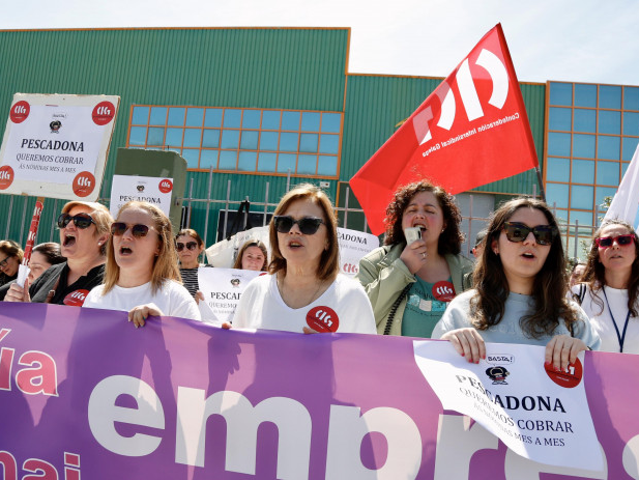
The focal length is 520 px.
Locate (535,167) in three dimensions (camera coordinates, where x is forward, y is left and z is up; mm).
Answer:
(3610, -1479, 496)

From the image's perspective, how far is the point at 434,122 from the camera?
4.12m

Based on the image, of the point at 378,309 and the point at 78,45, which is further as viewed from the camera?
the point at 78,45

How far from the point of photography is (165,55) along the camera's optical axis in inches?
722

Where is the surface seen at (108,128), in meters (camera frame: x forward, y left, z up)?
(3.78, 1.56, 0.83)

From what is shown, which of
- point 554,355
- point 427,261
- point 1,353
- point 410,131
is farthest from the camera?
point 410,131

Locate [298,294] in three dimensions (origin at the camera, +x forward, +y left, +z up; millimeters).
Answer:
(2342, 94, -248)

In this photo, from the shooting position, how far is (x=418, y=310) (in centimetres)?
268

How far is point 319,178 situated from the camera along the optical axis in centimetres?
1731

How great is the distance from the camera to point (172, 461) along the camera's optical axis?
6.66 feet

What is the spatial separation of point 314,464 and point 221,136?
1671 cm

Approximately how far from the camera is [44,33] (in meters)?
18.8

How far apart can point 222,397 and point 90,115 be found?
2.64 m

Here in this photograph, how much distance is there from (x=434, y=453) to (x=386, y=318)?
2.86ft

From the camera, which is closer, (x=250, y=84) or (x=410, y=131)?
(x=410, y=131)

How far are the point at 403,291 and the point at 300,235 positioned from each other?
28.0 inches

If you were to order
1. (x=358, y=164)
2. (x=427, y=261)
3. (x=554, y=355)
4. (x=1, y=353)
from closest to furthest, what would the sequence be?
(x=554, y=355) < (x=1, y=353) < (x=427, y=261) < (x=358, y=164)

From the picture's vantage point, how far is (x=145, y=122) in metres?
18.2

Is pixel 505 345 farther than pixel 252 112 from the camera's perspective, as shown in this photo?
No

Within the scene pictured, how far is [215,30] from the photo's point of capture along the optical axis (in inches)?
719

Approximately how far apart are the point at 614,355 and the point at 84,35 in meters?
20.8

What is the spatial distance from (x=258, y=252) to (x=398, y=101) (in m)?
14.0

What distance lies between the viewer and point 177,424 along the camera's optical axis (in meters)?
2.08
